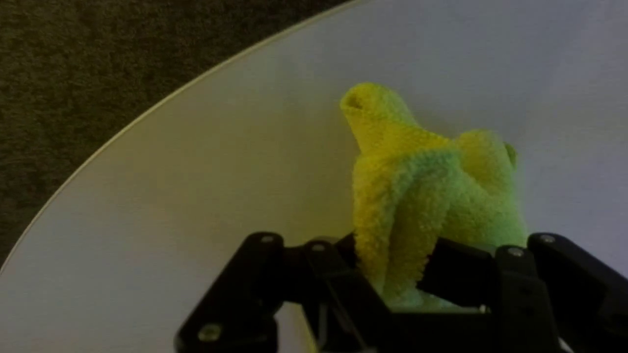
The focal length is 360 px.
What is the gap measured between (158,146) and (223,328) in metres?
0.20

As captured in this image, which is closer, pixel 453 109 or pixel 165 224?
pixel 453 109

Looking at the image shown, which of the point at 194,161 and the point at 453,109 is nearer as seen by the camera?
the point at 453,109

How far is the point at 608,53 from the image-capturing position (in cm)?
20.4

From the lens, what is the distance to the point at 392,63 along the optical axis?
0.21m

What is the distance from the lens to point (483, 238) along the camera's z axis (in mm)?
143

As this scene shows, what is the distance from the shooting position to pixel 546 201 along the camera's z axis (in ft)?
0.80

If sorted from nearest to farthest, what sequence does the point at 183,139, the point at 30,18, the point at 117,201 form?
the point at 183,139
the point at 117,201
the point at 30,18

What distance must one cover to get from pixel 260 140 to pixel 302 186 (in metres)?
0.04

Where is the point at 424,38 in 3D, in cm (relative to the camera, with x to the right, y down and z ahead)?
(6.3, -8.1, 20.8)

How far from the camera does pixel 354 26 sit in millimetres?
209

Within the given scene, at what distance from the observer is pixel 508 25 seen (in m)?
0.20

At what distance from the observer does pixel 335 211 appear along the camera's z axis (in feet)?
0.85

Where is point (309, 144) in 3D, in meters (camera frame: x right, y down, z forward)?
(-0.004, -0.023, 0.240)

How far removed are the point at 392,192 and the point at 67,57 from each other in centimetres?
116.5

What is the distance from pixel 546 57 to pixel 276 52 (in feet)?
0.52

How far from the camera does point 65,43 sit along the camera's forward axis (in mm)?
975

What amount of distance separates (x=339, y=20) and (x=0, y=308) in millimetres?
392

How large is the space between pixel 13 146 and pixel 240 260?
135.1 centimetres

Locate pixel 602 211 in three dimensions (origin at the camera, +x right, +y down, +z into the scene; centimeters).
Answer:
(19.3, 2.2, 24.3)

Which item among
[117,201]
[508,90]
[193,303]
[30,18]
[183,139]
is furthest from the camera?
[30,18]

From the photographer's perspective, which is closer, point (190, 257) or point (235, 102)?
point (235, 102)

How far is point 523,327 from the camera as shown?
0.262 feet
